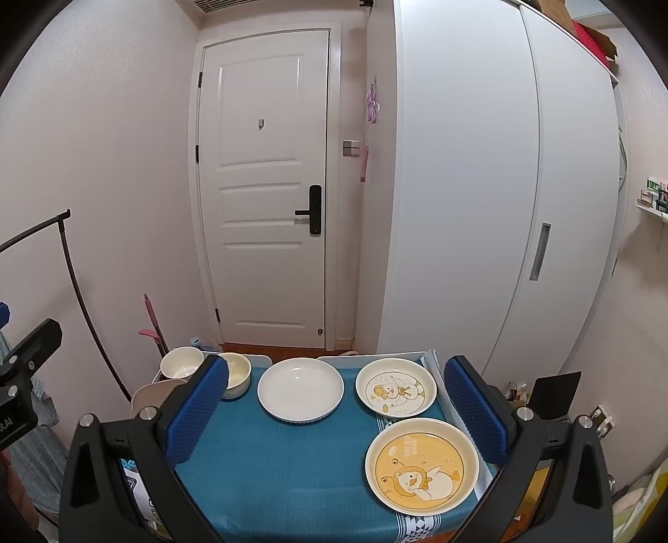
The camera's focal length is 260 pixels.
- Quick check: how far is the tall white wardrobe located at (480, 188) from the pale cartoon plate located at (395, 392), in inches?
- 21.3 in
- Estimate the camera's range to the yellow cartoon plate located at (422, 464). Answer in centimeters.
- 32.4 cm
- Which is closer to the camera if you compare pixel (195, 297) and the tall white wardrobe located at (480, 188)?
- the tall white wardrobe located at (480, 188)
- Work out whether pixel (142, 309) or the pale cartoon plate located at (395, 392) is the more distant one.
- pixel (142, 309)
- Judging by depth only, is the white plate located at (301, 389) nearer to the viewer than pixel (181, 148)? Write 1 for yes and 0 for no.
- 1
